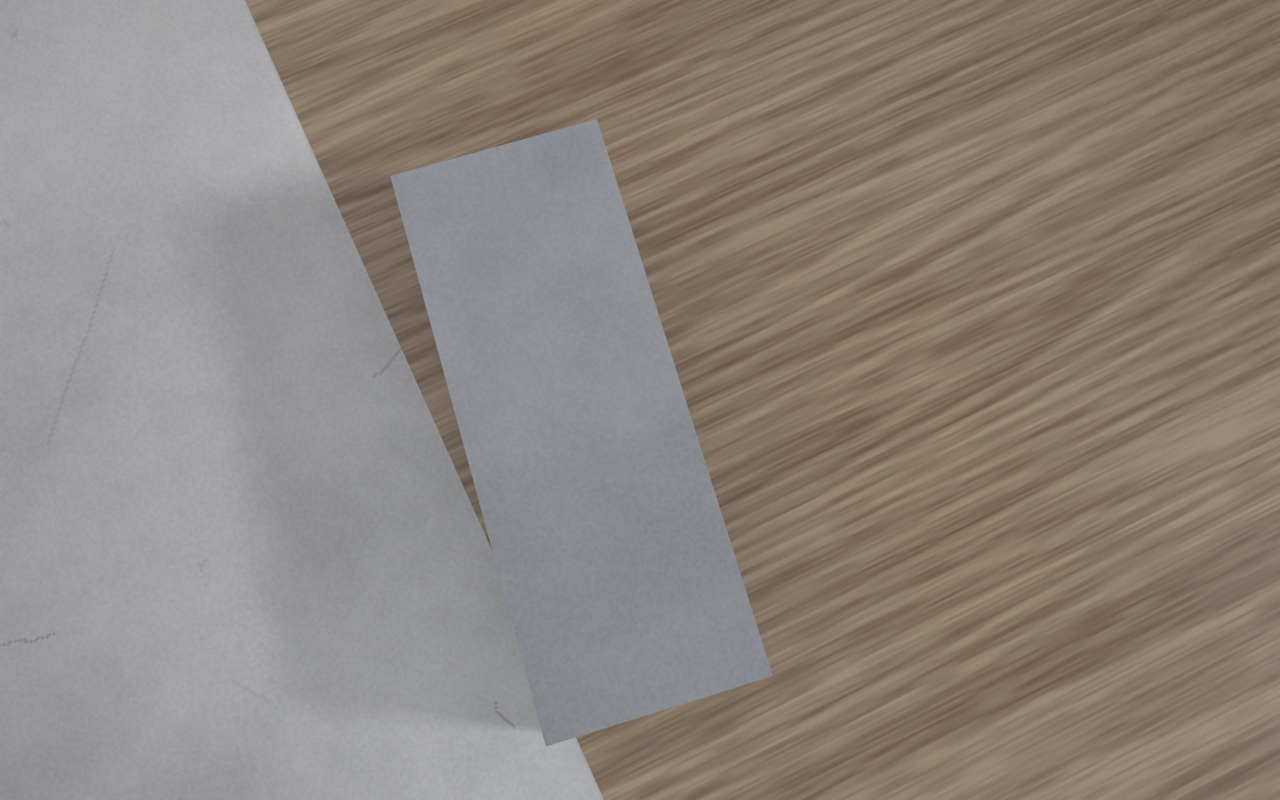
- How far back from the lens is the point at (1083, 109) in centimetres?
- About 25.4 centimeters.
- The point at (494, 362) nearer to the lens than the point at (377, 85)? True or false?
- True.
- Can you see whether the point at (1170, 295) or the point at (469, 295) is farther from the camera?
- The point at (1170, 295).
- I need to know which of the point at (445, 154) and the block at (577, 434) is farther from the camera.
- The point at (445, 154).
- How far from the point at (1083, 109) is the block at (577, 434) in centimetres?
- About 13.8 centimeters.
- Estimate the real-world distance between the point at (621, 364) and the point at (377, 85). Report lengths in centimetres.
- About 9.7 centimeters.
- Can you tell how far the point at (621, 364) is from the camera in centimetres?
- About 20.3 centimeters.
